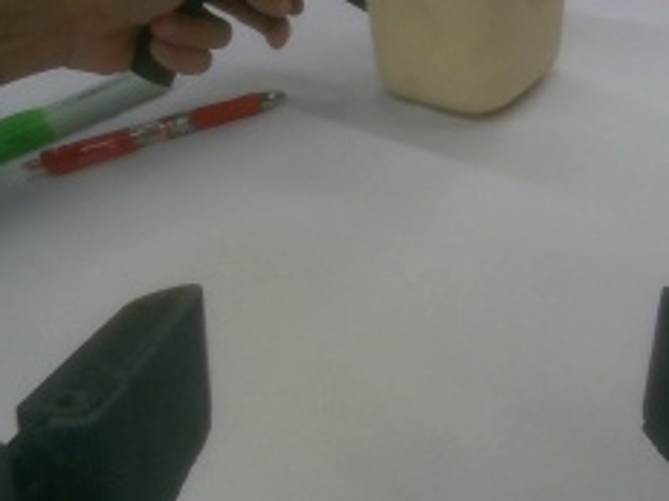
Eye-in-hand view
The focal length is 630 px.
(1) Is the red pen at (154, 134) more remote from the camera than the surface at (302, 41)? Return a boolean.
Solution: False
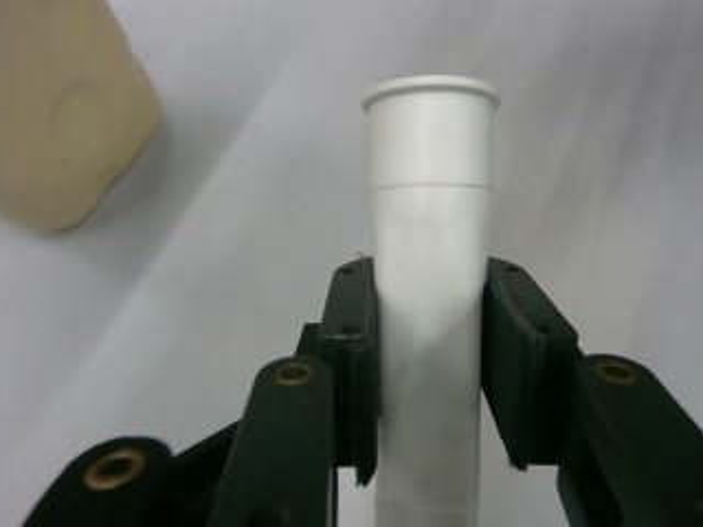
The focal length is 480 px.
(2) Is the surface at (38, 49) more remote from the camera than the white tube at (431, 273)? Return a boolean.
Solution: True
